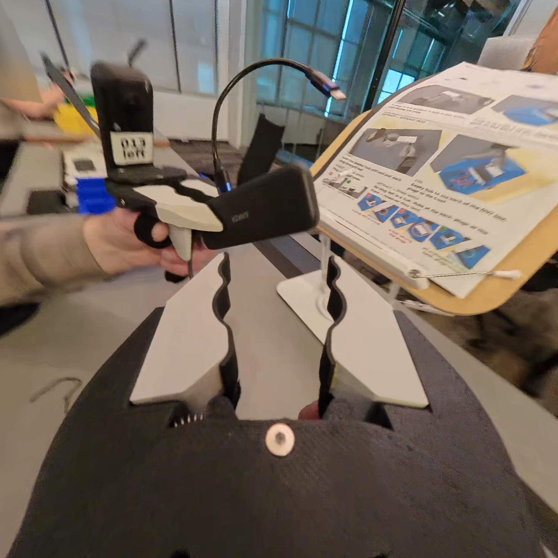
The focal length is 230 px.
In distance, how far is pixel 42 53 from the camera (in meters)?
3.125

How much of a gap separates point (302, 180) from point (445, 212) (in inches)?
9.83

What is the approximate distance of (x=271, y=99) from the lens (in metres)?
4.916

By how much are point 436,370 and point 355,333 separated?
0.080ft

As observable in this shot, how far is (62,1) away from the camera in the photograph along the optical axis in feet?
9.742

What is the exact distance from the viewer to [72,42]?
10.496 feet

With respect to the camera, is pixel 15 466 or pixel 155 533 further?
pixel 15 466

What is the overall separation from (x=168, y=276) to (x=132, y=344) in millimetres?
242

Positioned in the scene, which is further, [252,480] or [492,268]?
[492,268]

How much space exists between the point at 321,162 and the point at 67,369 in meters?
0.497

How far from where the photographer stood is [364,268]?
2.076 meters

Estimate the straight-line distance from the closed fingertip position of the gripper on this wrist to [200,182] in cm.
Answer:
15.2

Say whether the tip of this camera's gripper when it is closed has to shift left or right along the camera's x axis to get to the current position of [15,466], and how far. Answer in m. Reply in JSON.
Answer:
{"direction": "left", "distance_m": 0.257}

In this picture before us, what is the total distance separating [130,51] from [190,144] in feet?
4.584

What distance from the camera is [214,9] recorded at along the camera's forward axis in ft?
12.428

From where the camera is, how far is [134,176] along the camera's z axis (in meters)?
0.224

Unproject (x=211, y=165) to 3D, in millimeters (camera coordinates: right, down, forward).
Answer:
(-1072, -1812, 3729)

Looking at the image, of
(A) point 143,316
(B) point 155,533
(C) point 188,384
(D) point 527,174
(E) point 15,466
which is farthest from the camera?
(A) point 143,316

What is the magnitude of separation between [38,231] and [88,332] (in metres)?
0.156

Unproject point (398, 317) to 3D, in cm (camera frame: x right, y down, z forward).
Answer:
(4.5, 1.4, 8.7)

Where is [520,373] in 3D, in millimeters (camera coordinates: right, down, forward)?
(1465, 569, 1417)

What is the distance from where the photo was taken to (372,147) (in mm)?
378

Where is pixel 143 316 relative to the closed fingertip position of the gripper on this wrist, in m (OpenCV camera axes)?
(-0.222, 0.077, 0.231)

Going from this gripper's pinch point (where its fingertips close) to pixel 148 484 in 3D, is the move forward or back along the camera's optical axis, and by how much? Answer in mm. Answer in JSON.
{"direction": "back", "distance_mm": 109}

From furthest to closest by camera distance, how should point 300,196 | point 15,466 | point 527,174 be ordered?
1. point 527,174
2. point 15,466
3. point 300,196

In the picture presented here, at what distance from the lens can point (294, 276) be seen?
20.75 inches

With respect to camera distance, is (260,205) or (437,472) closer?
(437,472)
